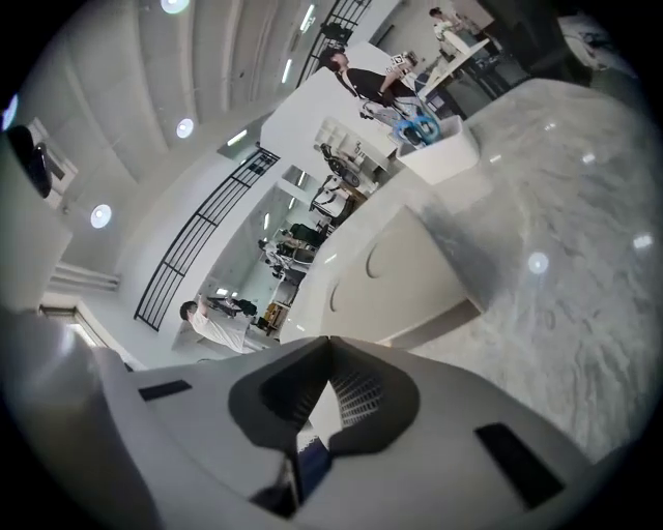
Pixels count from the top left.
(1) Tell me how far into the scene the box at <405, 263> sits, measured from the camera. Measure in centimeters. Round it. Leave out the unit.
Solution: 18
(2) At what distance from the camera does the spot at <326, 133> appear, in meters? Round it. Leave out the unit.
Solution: 3.25
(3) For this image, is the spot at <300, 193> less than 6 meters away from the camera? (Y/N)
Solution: Y
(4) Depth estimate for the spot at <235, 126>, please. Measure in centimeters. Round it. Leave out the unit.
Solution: 418
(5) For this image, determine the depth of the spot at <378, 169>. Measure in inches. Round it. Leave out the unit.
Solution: 152
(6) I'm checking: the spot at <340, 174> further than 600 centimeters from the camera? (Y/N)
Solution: N
